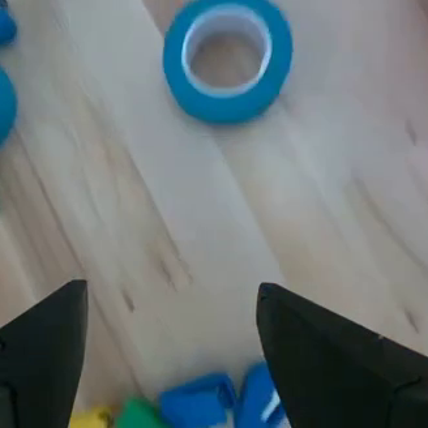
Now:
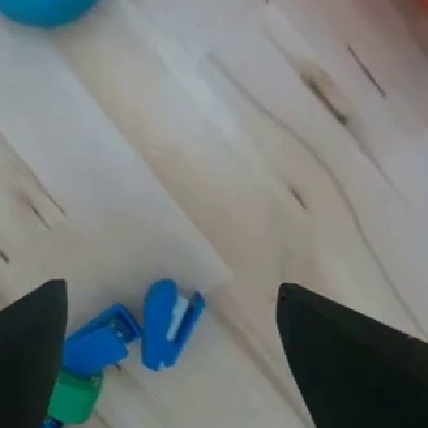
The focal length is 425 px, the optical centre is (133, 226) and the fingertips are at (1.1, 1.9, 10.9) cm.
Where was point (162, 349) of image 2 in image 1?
[254, 425]
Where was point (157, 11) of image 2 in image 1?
[314, 131]
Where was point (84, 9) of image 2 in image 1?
[248, 116]
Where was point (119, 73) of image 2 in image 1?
[267, 175]
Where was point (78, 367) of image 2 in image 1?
[176, 422]
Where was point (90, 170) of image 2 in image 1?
[222, 249]
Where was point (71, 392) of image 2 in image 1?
out of view
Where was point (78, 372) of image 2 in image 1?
[175, 427]
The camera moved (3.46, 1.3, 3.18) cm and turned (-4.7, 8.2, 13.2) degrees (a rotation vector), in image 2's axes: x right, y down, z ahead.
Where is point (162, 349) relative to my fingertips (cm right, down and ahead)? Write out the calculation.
Match in image 1: (254, 425)
Lens distortion: small
Without the rotation = (254, 425) rotated by (4.7, -8.2, -13.2) degrees = (223, 354)
Parallax in x = 223 - 162 = 61 px
Pixels from centre = 223 - 133 = 90 px
Depth = (focal length * move right - pixels from centre * move ahead) / parallax = (425 * 3.46 - 90 * 3.18) / 61 = (1470.5 - 286.2) / 61 = 1184.3 / 61 = 19.4 cm
Right of the camera = (x - centre x) * depth / focal length = (162 - 133) * 19.4 / 425 = 1.3 cm
Down from the camera = (y - centre y) * depth / focal length = (349 - 226) * 19.4 / 425 = 5.6 cm
From the fingertips = (right, down, depth) - fingertips = (1.3, 5.6, 19.4) - (1.1, 1.9, 10.9) = (0.2, 3.7, 8.5) cm
Between the fingers? no
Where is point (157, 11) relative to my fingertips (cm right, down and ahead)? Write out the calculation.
Match in image 1: (314, 131)
Lens distortion: small
Without the rotation = (314, 131) rotated by (4.7, -8.2, -13.2) degrees = (221, 67)
Parallax in x = 221 - 157 = 64 px
Pixels from centre = 221 - 133 = 88 px
Depth = (focal length * move right - pixels from centre * move ahead) / parallax = (425 * 3.46 - 88 * 3.18) / 64 = (1470.5 - 279.84) / 64 = 1190.66 / 64 = 18.6 cm
Right of the camera = (x - centre x) * depth / focal length = (157 - 133) * 18.6 / 425 = 1.1 cm
Down from the camera = (y - centre y) * depth / focal length = (11 - 226) * 18.6 / 425 = -9.4 cm
From the fingertips = (right, down, depth) - fingertips = (1.1, -9.4, 18.6) - (1.1, 1.9, 10.9) = (0.0, -11.3, 7.7) cm
Between the fingers? no
